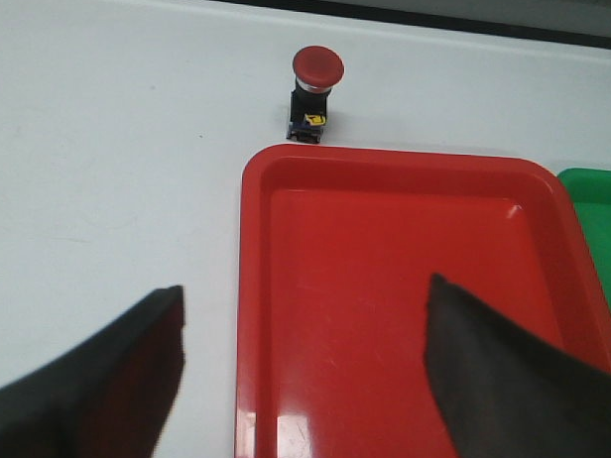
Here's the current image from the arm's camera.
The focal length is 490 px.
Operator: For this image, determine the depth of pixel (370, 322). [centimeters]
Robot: around 35.2 centimetres
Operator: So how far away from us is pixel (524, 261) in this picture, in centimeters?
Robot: around 40.0 centimetres
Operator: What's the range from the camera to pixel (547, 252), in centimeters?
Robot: around 39.3 centimetres
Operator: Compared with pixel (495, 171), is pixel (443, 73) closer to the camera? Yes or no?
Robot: no
